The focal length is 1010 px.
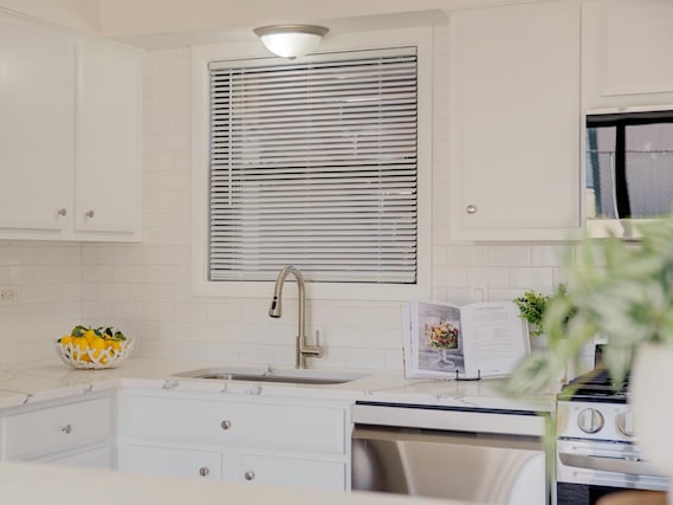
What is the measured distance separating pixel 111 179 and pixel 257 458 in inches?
56.9

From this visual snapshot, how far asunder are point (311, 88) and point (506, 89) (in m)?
1.00

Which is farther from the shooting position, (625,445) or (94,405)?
(94,405)

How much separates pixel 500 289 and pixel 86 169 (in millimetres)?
1766

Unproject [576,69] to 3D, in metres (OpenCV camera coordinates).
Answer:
(0.85, -0.65, 3.58)

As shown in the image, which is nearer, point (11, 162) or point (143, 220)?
point (11, 162)

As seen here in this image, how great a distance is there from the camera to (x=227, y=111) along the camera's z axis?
451 centimetres

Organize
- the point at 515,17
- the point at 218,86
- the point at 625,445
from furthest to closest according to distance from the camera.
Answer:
the point at 218,86
the point at 515,17
the point at 625,445

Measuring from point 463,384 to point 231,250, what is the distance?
1340mm

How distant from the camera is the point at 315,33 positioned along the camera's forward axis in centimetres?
411

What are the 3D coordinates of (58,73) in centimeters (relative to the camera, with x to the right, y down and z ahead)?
(-111, -71, 403)

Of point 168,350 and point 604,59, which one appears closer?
point 604,59

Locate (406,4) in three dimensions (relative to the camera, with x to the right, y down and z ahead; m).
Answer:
(0.27, -0.95, 3.86)

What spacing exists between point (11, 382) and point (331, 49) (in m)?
1.87

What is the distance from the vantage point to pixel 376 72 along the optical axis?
13.9ft

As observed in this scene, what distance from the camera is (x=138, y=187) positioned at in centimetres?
455

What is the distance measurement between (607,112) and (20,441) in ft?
7.52

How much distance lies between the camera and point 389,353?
4171 mm

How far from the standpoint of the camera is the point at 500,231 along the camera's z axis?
12.1ft

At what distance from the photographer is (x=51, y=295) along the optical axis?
14.9ft

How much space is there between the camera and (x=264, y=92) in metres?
4.44

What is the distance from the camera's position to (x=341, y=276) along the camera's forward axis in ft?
14.1

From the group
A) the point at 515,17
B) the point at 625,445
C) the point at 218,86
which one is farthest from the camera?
the point at 218,86
